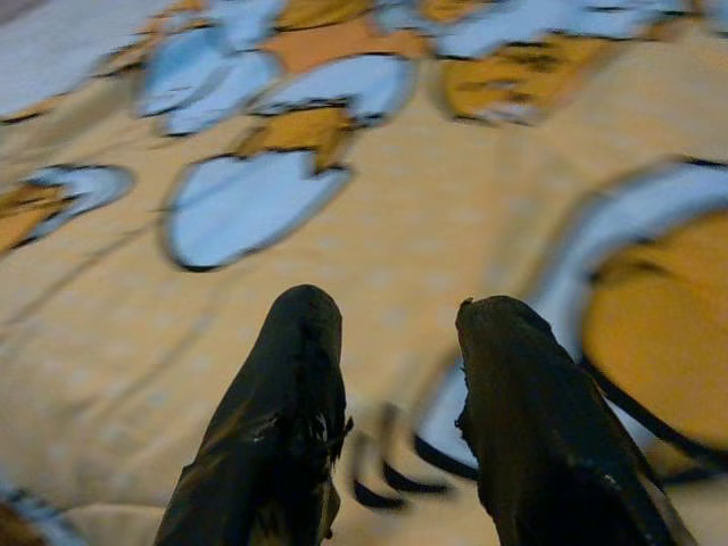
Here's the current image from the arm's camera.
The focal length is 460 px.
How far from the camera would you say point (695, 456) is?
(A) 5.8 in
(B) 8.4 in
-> A
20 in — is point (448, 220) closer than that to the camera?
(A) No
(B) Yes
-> B
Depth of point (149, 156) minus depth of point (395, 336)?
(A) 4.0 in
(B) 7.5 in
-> B
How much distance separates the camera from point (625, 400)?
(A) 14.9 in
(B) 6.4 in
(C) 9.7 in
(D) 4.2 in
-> B
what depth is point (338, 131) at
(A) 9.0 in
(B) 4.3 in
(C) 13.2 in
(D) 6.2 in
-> C
